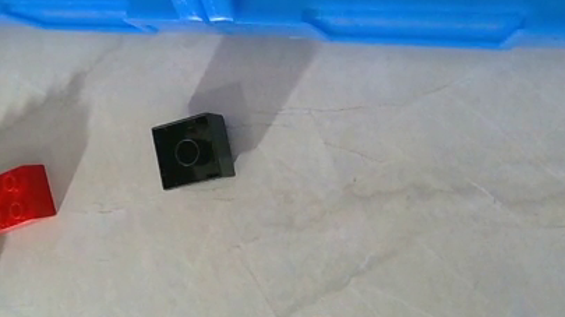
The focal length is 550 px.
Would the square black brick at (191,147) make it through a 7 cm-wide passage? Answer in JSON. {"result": true}
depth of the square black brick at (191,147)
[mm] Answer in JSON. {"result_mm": 262}
